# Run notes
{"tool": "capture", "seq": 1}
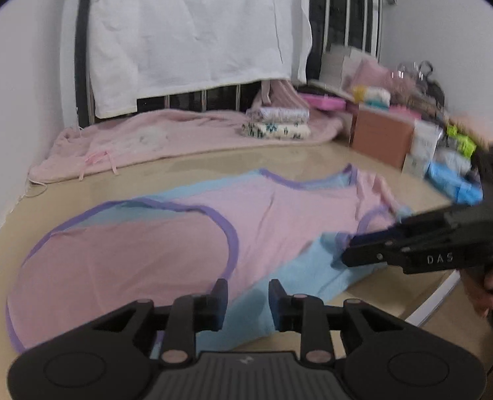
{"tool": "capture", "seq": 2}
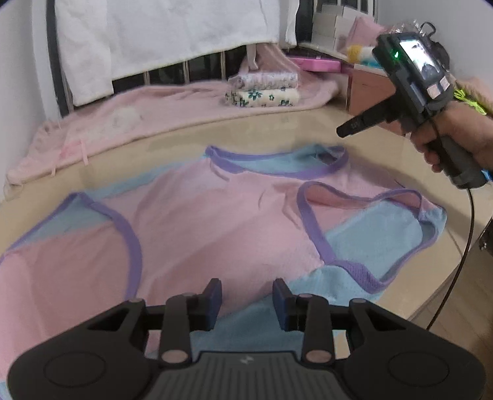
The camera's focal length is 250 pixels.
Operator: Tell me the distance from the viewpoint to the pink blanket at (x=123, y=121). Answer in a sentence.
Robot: The camera depth at the pink blanket at (x=123, y=121) is 482 mm.
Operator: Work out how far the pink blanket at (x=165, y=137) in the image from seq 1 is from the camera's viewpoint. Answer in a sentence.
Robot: The pink blanket at (x=165, y=137) in the image from seq 1 sits 561 mm from the camera.
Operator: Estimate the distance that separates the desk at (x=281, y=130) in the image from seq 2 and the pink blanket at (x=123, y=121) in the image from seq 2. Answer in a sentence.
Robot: Going straight from the desk at (x=281, y=130) in the image from seq 2 to the pink blanket at (x=123, y=121) in the image from seq 2 covers 345 mm.
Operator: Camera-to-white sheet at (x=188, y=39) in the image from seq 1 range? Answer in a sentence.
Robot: The distance between the lens and the white sheet at (x=188, y=39) in the image from seq 1 is 648 mm.
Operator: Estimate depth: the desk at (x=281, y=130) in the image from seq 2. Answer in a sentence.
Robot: Judging by eye, the desk at (x=281, y=130) in the image from seq 2 is 452 mm from the camera.
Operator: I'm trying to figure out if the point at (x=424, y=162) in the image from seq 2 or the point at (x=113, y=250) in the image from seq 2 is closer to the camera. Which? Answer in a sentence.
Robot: Depth-wise, of the point at (x=424, y=162) in the image from seq 2 and the point at (x=113, y=250) in the image from seq 2, the nearer is the point at (x=113, y=250) in the image from seq 2.
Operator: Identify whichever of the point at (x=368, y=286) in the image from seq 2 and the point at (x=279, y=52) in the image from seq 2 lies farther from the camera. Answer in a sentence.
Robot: When the point at (x=368, y=286) in the image from seq 2 and the point at (x=279, y=52) in the image from seq 2 are compared by camera distance, the farther is the point at (x=279, y=52) in the image from seq 2.
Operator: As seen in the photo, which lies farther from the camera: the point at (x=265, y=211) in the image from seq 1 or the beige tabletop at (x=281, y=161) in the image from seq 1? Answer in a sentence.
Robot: When the point at (x=265, y=211) in the image from seq 1 and the beige tabletop at (x=281, y=161) in the image from seq 1 are compared by camera distance, the farther is the beige tabletop at (x=281, y=161) in the image from seq 1.
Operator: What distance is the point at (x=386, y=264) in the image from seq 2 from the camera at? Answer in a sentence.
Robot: The camera depth at the point at (x=386, y=264) in the image from seq 2 is 181 mm.
